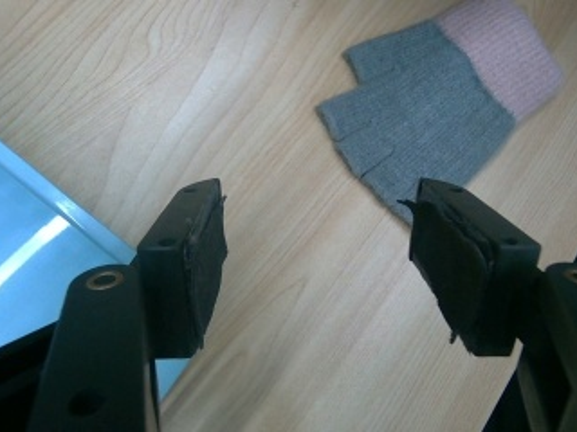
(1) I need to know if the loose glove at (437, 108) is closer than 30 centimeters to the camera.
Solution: yes
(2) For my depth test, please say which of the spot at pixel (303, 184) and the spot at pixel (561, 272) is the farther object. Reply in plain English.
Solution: I think the spot at pixel (303, 184).
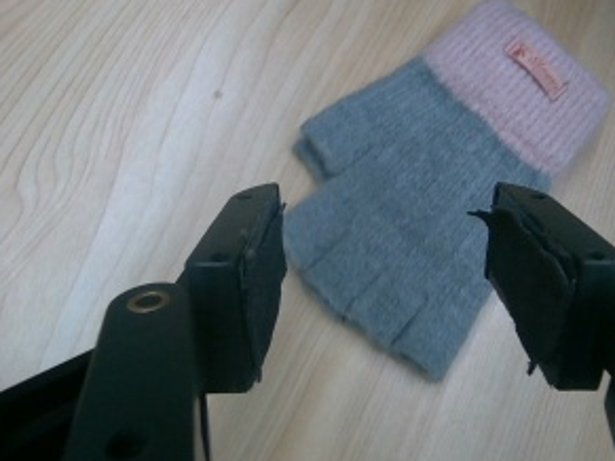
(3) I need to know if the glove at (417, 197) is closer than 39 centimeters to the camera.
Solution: yes
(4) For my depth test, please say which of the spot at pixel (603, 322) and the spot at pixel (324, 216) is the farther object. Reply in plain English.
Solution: I think the spot at pixel (324, 216).
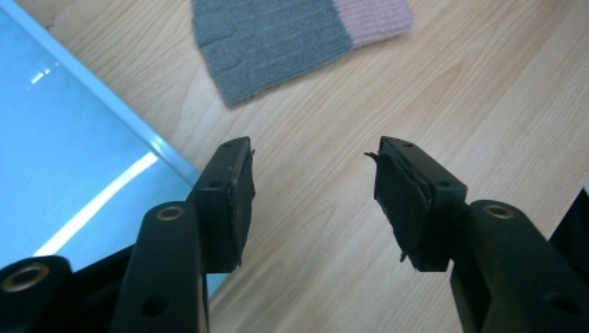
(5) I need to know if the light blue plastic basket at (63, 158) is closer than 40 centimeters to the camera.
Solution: yes
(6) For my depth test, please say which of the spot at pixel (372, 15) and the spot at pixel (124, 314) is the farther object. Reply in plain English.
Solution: I think the spot at pixel (372, 15).
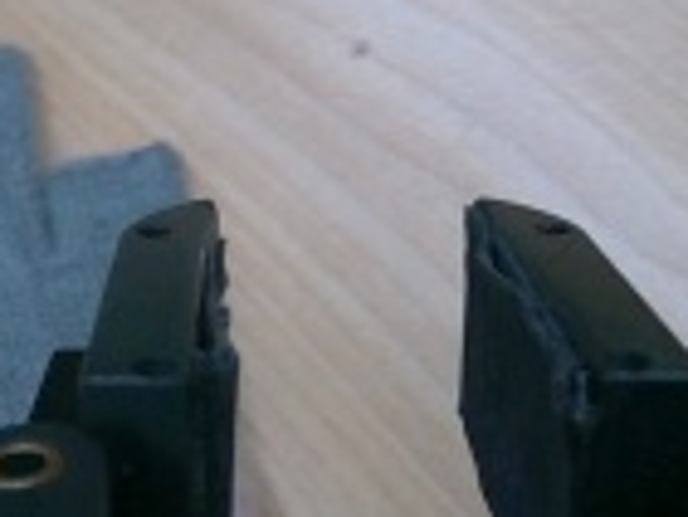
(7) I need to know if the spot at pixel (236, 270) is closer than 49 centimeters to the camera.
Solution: yes
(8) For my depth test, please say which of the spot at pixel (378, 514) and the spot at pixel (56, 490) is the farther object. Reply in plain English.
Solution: I think the spot at pixel (378, 514).
